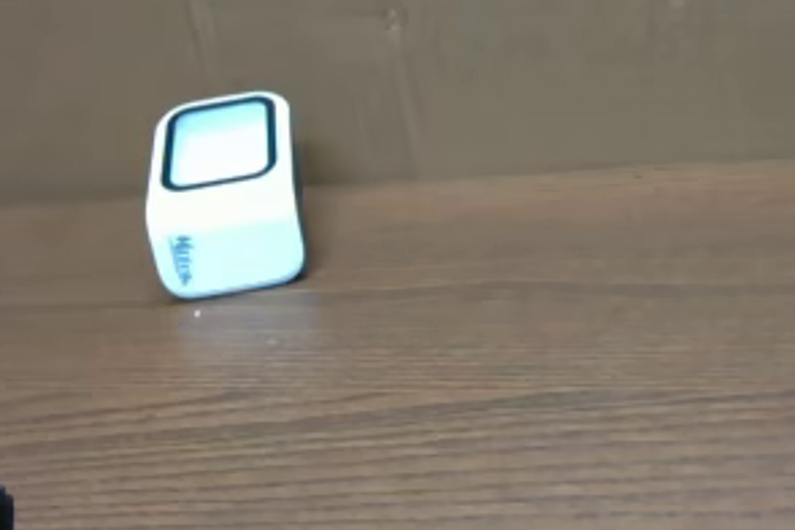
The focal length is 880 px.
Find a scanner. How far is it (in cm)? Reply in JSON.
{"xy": [228, 198], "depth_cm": 53.9}
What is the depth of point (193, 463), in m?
0.412
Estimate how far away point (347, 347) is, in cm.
48.3
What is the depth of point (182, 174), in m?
0.559
